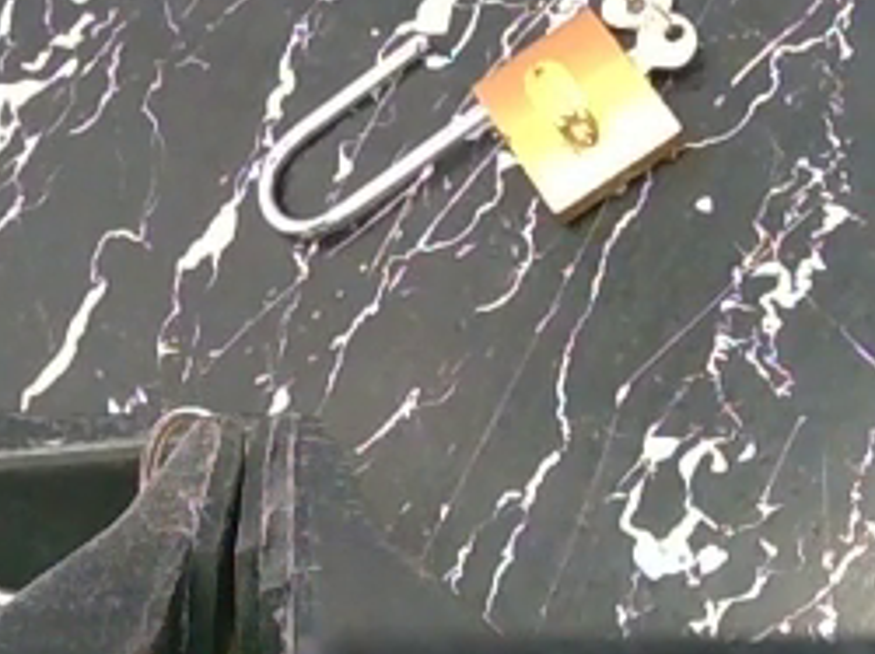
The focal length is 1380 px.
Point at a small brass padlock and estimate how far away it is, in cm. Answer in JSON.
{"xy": [575, 106], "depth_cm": 41.7}
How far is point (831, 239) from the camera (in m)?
0.385
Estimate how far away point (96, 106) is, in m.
0.530
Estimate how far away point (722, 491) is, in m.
0.375
